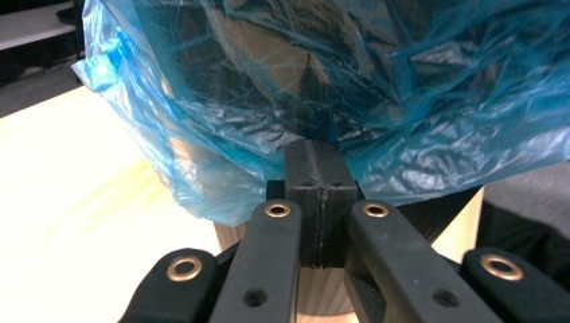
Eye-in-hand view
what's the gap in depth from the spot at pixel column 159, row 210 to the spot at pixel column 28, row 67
1.497m

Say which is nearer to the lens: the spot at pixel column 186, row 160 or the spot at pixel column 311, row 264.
The spot at pixel column 311, row 264

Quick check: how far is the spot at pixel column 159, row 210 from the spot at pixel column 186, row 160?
0.187m

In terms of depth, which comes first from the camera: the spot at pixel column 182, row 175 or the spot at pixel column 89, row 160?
The spot at pixel column 182, row 175

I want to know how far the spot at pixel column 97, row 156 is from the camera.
0.357m

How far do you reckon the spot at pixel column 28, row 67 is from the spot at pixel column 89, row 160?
2.061m

